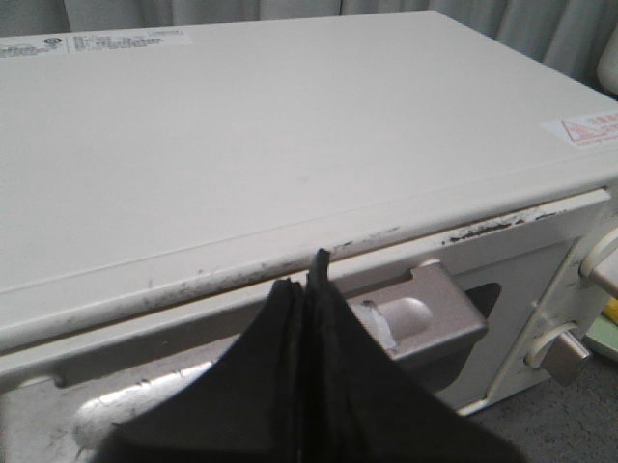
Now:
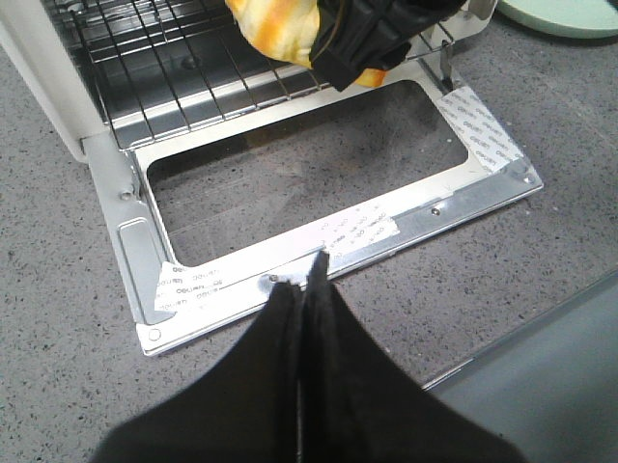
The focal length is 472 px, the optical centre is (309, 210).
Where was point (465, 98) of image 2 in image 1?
out of view
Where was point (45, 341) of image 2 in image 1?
out of view
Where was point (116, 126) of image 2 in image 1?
out of view
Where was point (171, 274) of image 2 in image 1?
out of view
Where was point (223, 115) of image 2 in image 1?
out of view
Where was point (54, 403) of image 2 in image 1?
out of view
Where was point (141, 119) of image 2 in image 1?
out of view
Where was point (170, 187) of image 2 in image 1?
out of view
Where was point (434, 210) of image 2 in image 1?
out of view
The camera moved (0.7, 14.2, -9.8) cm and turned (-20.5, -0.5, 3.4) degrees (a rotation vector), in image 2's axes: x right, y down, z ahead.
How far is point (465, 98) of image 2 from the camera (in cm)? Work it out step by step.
In image 1: out of view, so can't triangulate
Depth by eye: about 36.9 cm
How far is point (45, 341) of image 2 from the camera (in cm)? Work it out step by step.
In image 1: out of view, so can't triangulate
Depth by eye: about 30.5 cm
